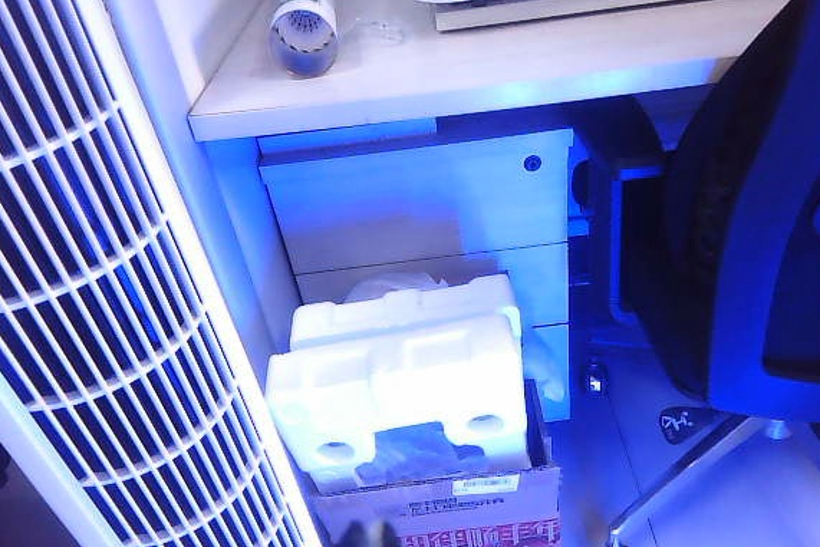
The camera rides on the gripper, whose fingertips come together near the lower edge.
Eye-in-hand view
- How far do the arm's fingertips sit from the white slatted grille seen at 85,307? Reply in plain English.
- 30.6 cm in a straight line.
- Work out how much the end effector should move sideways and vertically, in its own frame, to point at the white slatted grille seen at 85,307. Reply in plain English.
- It's 17.8 cm to the left and 10.3 cm down in the gripper's frame.
